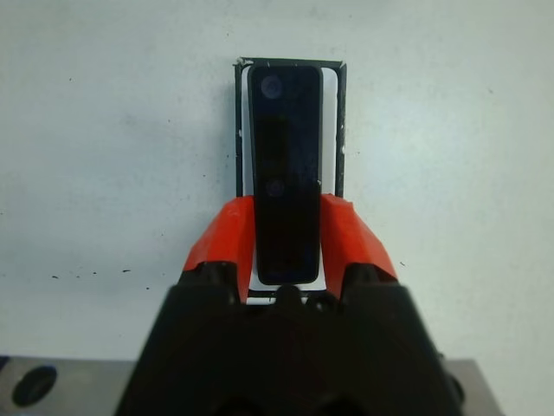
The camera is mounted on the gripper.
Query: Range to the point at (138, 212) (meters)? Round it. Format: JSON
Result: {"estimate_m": 0.13}
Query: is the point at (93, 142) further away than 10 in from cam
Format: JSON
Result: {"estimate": false}
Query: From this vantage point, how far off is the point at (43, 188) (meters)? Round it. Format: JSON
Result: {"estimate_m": 0.13}
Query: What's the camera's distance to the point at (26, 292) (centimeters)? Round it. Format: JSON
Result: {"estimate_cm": 13}
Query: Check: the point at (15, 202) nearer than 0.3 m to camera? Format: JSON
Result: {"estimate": true}
